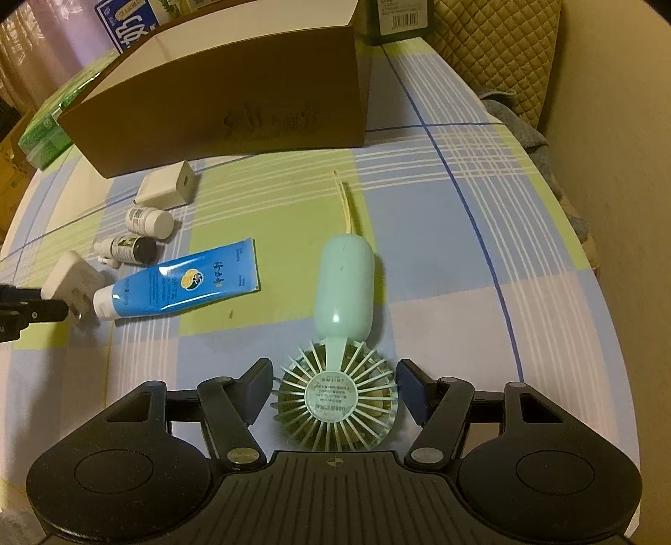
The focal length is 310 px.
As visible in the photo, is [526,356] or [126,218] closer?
[526,356]

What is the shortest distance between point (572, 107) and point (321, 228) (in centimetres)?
80.6

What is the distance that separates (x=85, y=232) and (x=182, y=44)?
333mm

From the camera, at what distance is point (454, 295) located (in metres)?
0.190

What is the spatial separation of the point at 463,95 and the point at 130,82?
341 mm

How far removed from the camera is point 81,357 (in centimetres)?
20.9

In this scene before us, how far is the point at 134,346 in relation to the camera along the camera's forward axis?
20.7 cm

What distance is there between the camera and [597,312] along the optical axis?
0.166 metres

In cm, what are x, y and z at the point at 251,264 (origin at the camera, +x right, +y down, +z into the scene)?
(-6.0, -1.9, 22.0)

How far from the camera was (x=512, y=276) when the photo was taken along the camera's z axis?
0.189 meters

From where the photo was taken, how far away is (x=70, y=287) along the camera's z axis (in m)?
0.206

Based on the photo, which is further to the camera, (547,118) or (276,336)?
(547,118)

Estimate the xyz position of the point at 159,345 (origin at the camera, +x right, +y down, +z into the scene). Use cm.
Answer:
(-13.0, 4.1, 20.4)

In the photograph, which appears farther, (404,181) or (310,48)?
(404,181)

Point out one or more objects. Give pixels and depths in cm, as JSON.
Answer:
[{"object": "checked tablecloth", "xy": [440, 251], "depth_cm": 20.5}, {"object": "mint handheld fan", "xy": [338, 402], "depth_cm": 12.7}]

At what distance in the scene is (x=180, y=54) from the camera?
0.359 meters

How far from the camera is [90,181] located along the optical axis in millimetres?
325

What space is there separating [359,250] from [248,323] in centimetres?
8.7
